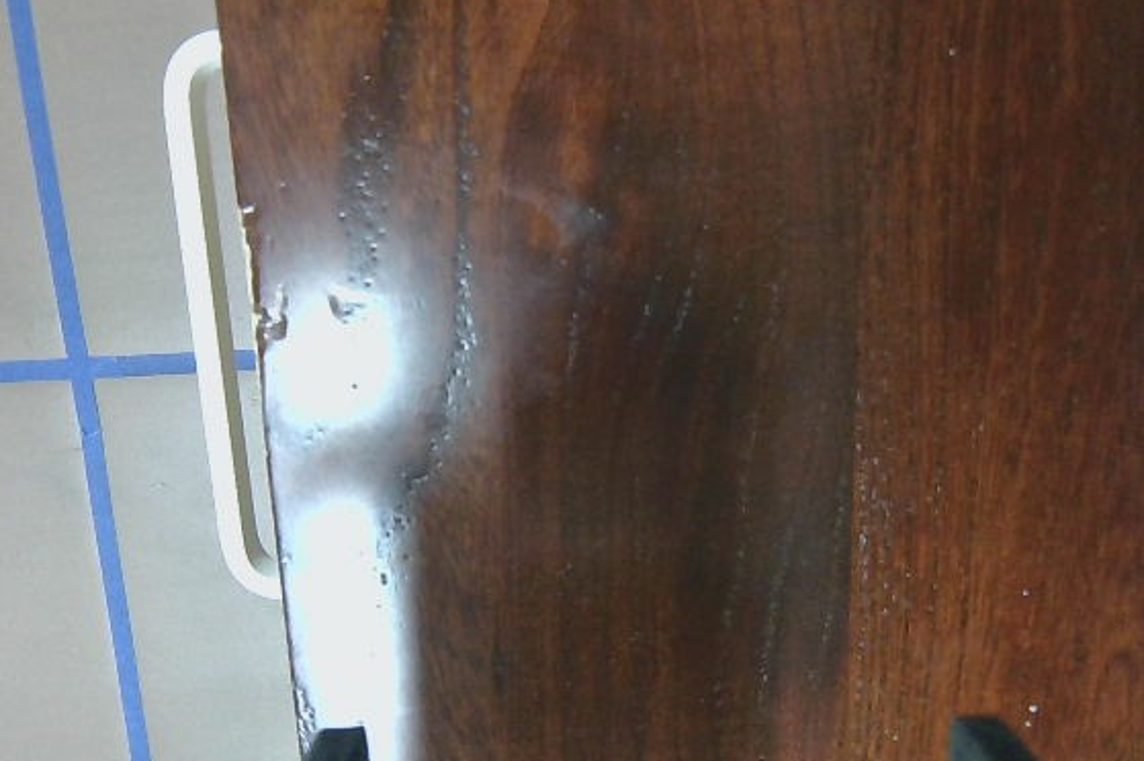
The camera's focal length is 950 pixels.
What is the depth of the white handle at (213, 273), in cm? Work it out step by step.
Real span: about 16.3 cm
Edges: (188, 42), (248, 589)
Apparent span = sqrt((248 - 188)^2 + (589 - 42)^2) = 550 px
Depth = focal length * real span / apparent span = 950 * 16.3 / 550 = 28.2 cm
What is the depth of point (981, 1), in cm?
21.3
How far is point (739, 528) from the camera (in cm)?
24.1
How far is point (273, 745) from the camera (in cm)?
49.4
